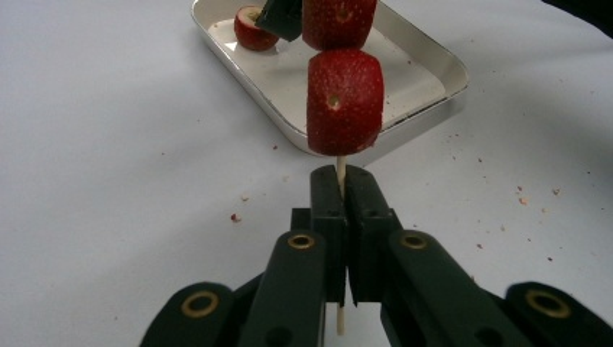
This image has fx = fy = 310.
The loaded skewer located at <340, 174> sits 9 cm from the camera.
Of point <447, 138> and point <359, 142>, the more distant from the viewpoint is point <447, 138>.
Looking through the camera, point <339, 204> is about 8 cm away.
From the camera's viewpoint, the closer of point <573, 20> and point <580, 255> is point <580, 255>.
